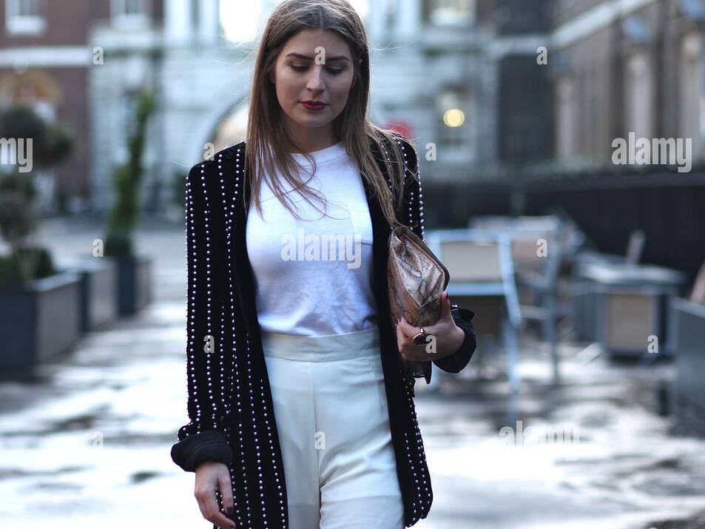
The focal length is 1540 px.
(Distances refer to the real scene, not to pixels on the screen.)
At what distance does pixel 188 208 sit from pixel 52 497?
4110 millimetres

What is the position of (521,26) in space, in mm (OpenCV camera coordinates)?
(4711, -6627, 43033)

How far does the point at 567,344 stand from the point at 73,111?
3941 cm

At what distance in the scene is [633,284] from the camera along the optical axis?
1274 centimetres

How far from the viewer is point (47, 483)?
23.9 ft

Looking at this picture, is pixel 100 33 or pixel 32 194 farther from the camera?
pixel 100 33

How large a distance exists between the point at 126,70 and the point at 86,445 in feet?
141

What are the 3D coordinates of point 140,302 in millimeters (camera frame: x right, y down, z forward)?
(-2484, 451, 18027)

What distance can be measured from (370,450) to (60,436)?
19.4 feet

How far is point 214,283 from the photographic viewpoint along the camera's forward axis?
307 cm

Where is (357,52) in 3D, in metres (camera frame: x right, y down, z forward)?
(0.01, -0.42, 3.05)

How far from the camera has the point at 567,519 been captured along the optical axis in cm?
647

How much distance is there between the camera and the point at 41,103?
52.1m

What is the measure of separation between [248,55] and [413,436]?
2.88 ft

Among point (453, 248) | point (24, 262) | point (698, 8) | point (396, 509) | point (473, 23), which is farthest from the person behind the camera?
point (473, 23)

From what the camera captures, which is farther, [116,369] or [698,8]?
[698,8]

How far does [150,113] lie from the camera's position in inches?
710

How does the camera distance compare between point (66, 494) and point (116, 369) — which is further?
point (116, 369)

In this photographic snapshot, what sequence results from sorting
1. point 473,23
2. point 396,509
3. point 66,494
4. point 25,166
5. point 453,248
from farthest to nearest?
point 473,23, point 25,166, point 453,248, point 66,494, point 396,509

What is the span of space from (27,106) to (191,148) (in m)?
33.9

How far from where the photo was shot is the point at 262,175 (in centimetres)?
307

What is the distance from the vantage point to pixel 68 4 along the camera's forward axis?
170 ft

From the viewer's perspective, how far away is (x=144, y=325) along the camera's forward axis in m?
16.1
